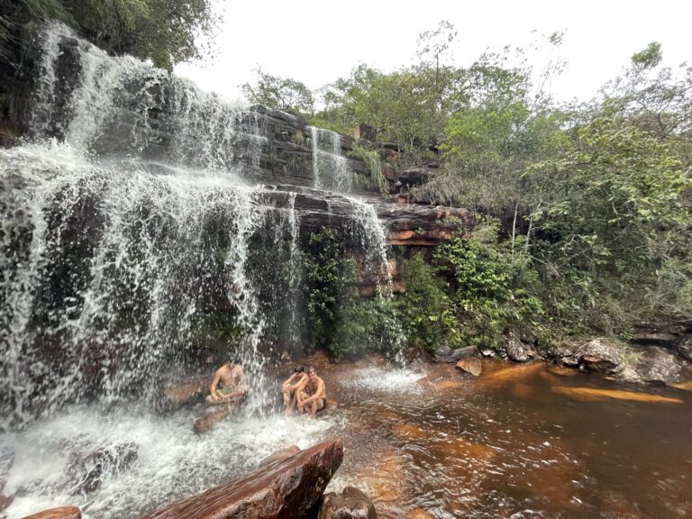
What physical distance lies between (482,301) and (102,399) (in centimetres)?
875

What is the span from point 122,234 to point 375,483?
5.53 meters

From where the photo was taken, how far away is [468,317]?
25.6ft

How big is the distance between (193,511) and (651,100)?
756 inches

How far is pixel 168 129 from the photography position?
348 inches

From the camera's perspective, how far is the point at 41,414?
4.20m

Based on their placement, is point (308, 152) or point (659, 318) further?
point (308, 152)

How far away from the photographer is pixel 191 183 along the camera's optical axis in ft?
20.7

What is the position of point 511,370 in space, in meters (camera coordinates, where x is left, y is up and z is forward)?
(-3.91, -2.63, 6.58)

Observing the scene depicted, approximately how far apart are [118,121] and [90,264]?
5.69 meters

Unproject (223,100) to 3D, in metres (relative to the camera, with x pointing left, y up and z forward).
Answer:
(4.40, 5.69, 9.96)

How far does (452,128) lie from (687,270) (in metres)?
8.68

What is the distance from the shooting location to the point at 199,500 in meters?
2.32

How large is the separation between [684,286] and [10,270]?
14277 mm

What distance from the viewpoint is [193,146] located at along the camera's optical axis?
9227 mm

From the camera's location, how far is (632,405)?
16.8ft

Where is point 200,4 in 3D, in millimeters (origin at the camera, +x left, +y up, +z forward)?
(6055, 10629, 11594)

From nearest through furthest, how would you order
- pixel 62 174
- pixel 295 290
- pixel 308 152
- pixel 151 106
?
1. pixel 62 174
2. pixel 295 290
3. pixel 151 106
4. pixel 308 152

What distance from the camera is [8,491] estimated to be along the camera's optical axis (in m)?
2.93

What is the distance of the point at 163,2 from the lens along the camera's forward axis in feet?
34.9

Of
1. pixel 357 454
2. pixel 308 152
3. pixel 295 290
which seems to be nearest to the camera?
pixel 357 454

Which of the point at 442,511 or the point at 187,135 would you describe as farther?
the point at 187,135

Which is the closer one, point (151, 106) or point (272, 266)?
point (272, 266)
